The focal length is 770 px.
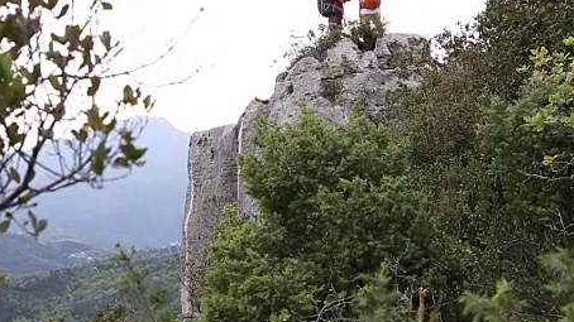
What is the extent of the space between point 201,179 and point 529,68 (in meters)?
9.11

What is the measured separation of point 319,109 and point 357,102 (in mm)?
4284

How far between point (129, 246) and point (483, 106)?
265 inches

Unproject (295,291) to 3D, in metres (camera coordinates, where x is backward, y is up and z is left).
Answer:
(-7.12, -1.21, -0.08)

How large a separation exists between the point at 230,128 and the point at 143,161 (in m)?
14.1

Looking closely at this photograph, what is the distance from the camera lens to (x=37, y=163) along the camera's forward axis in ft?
5.39

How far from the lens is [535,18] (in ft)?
28.6

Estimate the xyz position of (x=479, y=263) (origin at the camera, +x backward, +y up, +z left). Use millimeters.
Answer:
(-7776, -1033, -1944)

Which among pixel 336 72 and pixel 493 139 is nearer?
pixel 493 139

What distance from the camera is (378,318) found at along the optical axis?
7.09ft

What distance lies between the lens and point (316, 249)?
7652 millimetres

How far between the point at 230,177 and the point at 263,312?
7995 millimetres

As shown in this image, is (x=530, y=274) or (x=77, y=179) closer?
(x=77, y=179)

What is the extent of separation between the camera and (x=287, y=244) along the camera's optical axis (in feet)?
25.9

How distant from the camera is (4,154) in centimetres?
160

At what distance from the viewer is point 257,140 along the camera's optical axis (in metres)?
8.65

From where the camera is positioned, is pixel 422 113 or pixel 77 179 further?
pixel 422 113

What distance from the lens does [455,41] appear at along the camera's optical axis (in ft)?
40.6

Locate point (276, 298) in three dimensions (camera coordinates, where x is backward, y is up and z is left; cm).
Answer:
(-712, -128, 10)

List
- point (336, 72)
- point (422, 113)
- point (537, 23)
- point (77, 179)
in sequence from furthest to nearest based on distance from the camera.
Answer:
point (336, 72)
point (422, 113)
point (537, 23)
point (77, 179)

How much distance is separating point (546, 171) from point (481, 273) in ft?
3.88

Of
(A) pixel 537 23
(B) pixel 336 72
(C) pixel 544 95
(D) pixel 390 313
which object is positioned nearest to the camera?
(D) pixel 390 313

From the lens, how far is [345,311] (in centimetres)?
685
